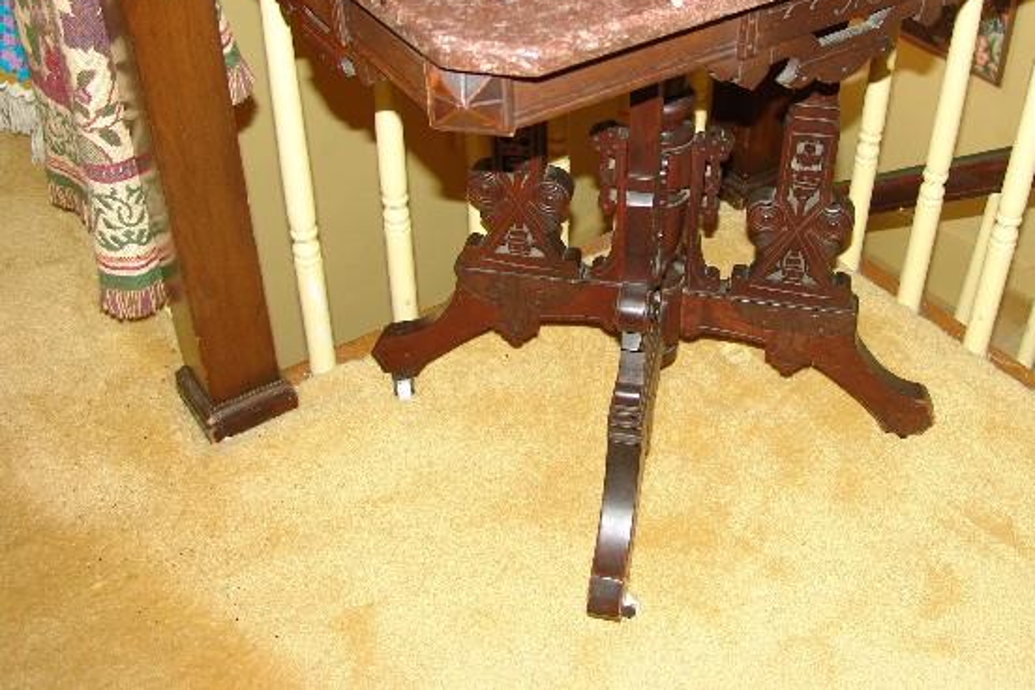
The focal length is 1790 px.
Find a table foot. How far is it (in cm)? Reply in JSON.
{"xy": [623, 475], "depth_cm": 178.2}
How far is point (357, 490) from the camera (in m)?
1.865
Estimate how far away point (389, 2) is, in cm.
141.8
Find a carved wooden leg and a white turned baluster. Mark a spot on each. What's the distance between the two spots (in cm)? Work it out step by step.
Carved wooden leg: at (809, 278), depth ≈ 193.5 cm
White turned baluster: at (289, 137), depth ≈ 185.3 cm
Difference across the image ≈ 56.5 cm
Depth difference = 193.5 - 185.3 = 8.2 cm
Straight-line distance = sqrt(difference across the image^2 + depth difference^2) = sqrt(56.5^2 + 8.2^2) = 57.1 cm
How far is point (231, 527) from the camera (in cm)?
181.6
